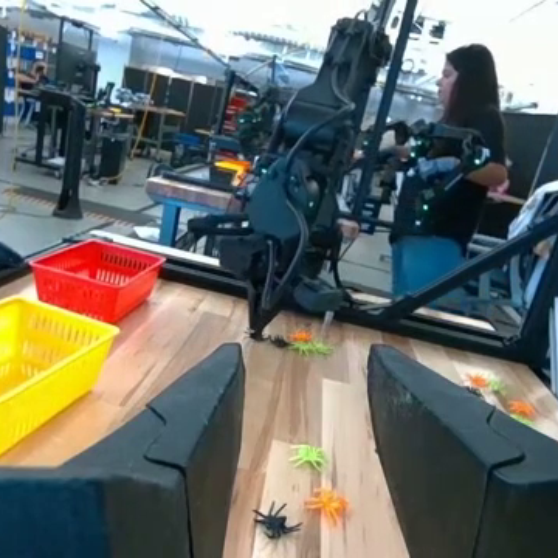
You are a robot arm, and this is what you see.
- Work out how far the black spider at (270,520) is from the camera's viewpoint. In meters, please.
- 0.347m.
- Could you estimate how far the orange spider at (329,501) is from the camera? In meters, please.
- 0.376m.
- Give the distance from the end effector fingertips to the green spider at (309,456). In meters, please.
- 0.341m.
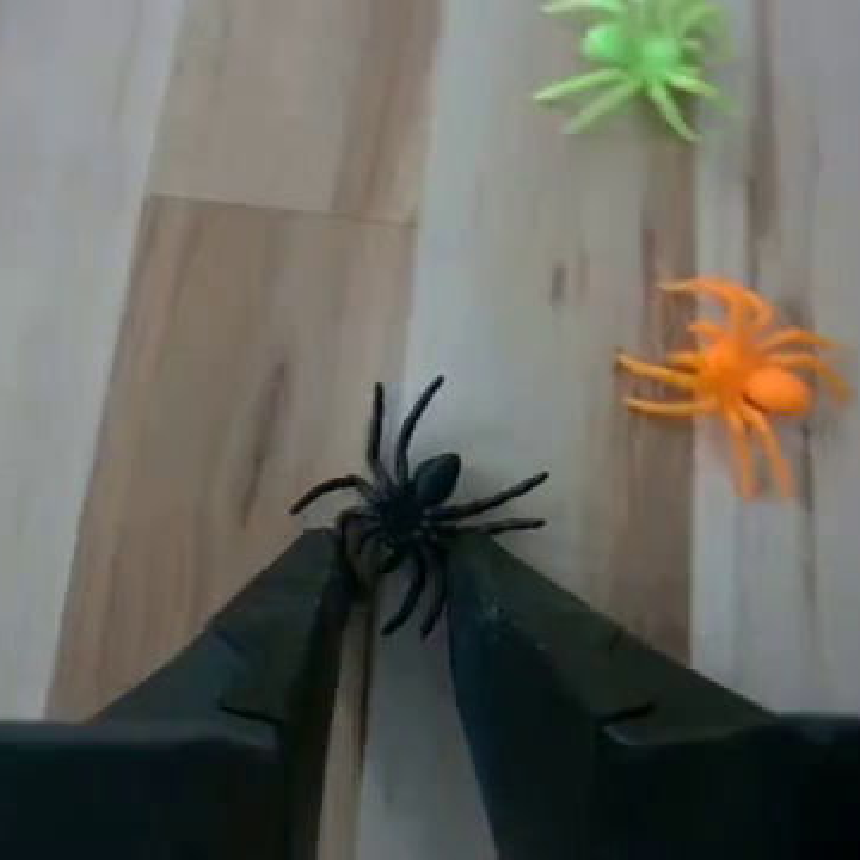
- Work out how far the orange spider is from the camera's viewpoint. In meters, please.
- 0.097m.
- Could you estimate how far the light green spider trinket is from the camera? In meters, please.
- 0.104m.
